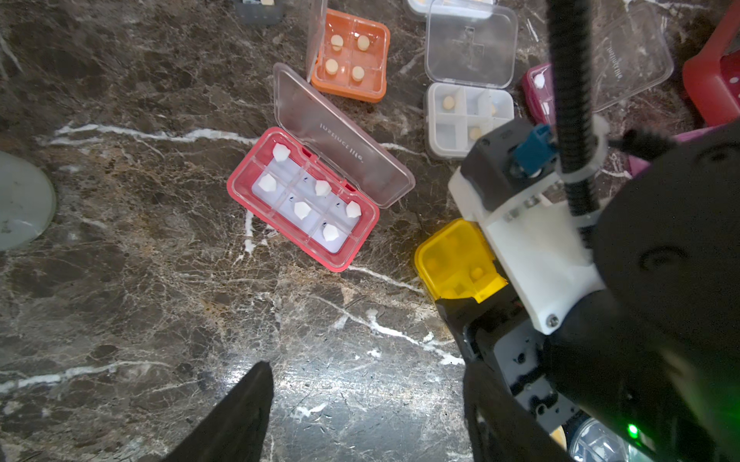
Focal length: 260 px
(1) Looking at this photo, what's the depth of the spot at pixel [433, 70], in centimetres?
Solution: 26.4
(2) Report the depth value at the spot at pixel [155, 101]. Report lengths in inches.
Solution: 8.2
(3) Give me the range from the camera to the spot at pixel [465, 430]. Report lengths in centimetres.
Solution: 25.1
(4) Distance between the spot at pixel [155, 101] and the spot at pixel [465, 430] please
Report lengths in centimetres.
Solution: 38.8
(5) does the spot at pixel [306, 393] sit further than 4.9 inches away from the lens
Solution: Yes
